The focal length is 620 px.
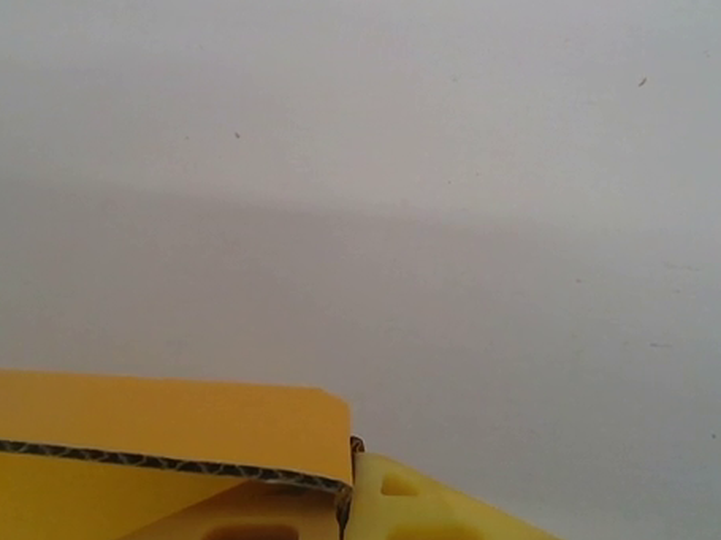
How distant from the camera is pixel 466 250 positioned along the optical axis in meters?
0.236

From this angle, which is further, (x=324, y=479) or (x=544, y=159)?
(x=544, y=159)

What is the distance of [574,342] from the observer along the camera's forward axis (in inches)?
8.83

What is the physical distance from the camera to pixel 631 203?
247 mm

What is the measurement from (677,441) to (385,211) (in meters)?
0.130

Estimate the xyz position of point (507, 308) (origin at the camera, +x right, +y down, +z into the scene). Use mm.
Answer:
(54, 14, 228)

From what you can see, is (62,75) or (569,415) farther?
(62,75)

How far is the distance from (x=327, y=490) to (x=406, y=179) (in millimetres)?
181

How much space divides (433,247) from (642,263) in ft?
0.263

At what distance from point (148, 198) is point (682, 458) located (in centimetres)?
21.4

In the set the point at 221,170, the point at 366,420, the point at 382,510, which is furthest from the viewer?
the point at 221,170

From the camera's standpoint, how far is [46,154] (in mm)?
243

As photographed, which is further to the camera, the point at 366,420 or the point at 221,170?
the point at 221,170

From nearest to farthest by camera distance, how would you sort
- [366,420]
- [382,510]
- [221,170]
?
[382,510], [366,420], [221,170]

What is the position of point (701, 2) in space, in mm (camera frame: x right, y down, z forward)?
(160, -126, 290)

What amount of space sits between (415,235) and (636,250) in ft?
0.279

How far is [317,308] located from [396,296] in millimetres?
29

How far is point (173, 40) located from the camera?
0.268m

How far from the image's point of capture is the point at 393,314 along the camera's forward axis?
22.5 cm

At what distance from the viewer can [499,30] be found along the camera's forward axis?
278 mm

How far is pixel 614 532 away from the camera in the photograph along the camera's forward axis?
201mm

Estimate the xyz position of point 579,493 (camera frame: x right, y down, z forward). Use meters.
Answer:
(0.072, 0.073, 0.205)

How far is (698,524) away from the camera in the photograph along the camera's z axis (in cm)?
20.3
